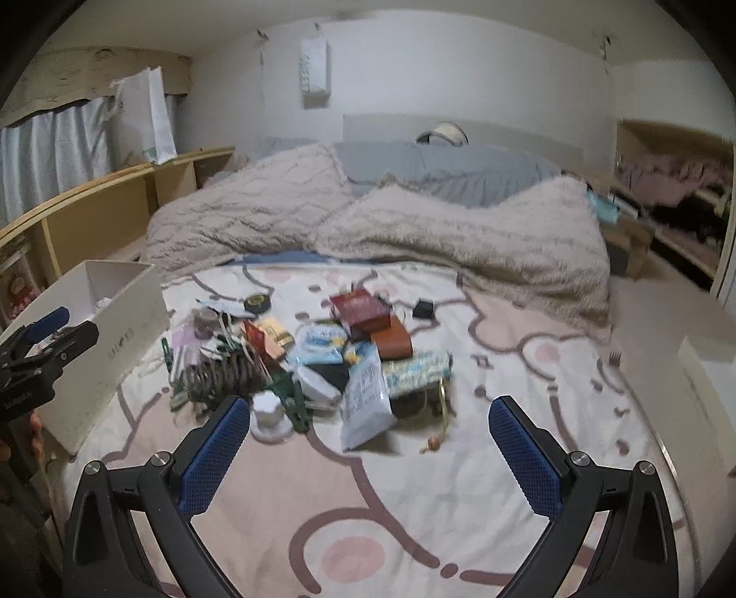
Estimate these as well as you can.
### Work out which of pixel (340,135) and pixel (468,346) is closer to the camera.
pixel (468,346)

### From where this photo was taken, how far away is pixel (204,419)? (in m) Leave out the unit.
0.27

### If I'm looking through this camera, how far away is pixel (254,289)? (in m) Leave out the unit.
0.52

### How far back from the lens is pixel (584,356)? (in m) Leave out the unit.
0.33

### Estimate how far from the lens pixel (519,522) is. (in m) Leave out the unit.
0.17

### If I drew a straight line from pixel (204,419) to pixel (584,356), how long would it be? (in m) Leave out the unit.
0.51

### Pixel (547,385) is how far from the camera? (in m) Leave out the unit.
0.29

